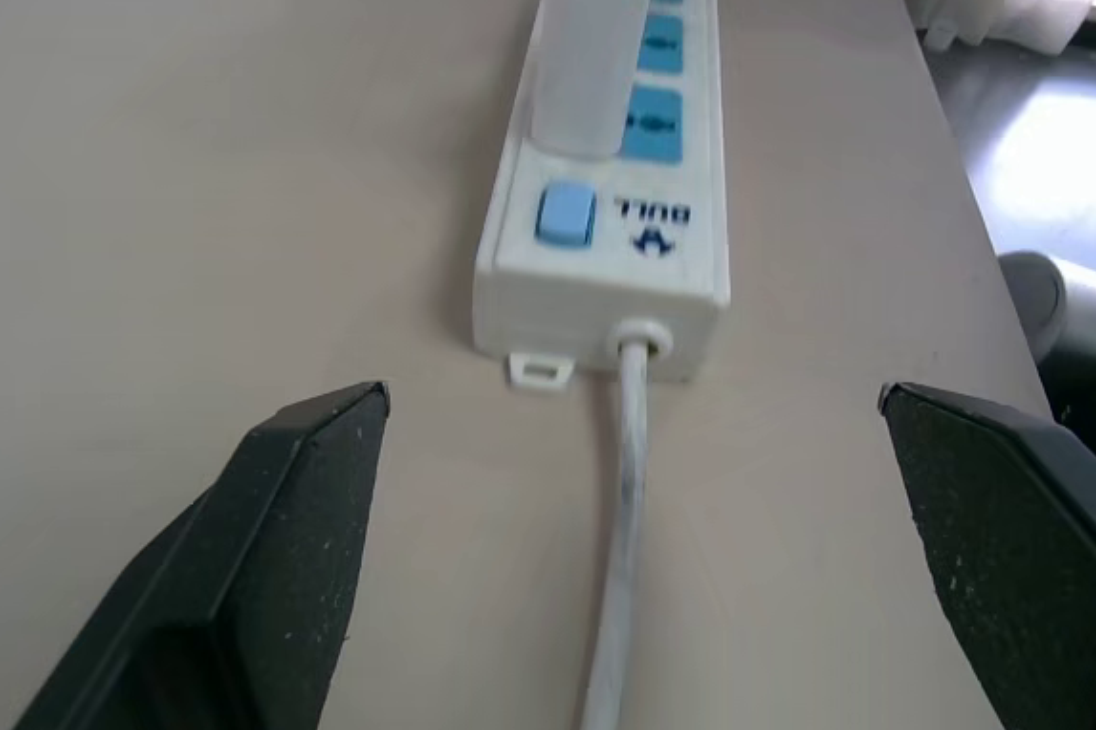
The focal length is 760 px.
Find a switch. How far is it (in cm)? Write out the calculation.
Pixel: (565, 214)
Edge pixels: (537, 210), (594, 218)
Size in the image = √((594 - 537)² + (218 - 210)²) = 58 px
Real size ≈ 1.3 cm
Depth = focal length · real size / size in the image = 760 · 1.3 / 58 = 17.0 cm
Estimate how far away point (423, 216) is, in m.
0.207
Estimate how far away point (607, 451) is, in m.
0.167
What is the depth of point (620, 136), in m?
0.185
